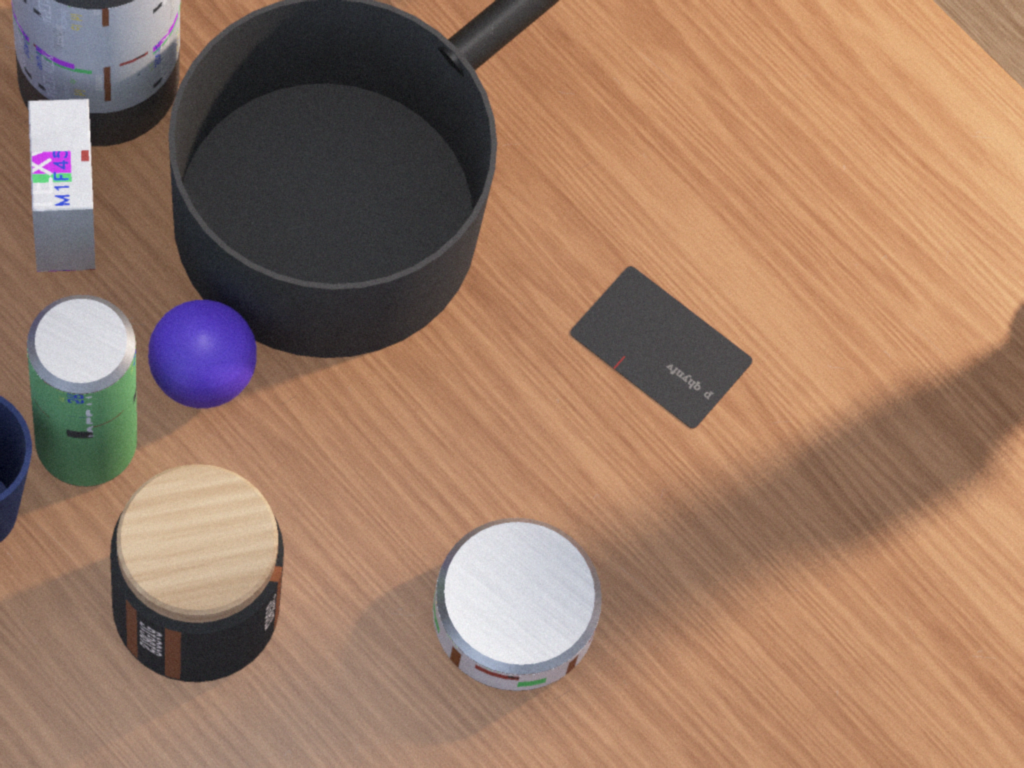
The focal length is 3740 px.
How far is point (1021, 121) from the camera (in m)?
2.080
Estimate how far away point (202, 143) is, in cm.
202.6
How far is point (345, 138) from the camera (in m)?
2.035
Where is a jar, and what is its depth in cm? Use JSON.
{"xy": [196, 573], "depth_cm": 182.7}
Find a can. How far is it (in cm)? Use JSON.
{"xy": [516, 604], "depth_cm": 190.6}
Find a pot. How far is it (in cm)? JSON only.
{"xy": [336, 168], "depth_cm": 202.8}
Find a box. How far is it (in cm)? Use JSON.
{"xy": [61, 185], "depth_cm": 192.9}
